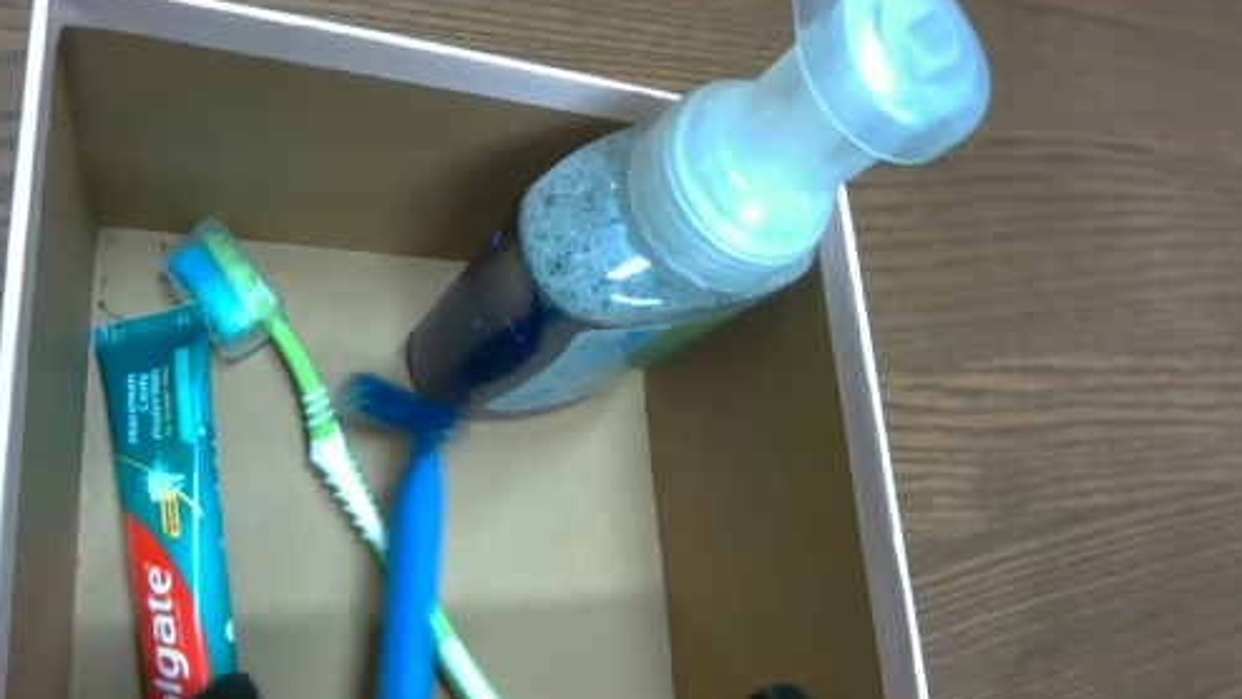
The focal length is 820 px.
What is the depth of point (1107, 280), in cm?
41.7
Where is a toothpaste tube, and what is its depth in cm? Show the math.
Position in the image: (154, 345)
Opposite edges: (128, 522), (220, 508)
Apparent size = sqrt((220 - 128)^2 + (522 - 508)^2) = 93 px
Actual size ≈ 2.4 cm
Distance = focal length * actual size / apparent size = 820 * 2.4 / 93 = 21.2 cm
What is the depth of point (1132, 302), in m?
0.421
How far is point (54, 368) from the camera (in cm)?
16.3
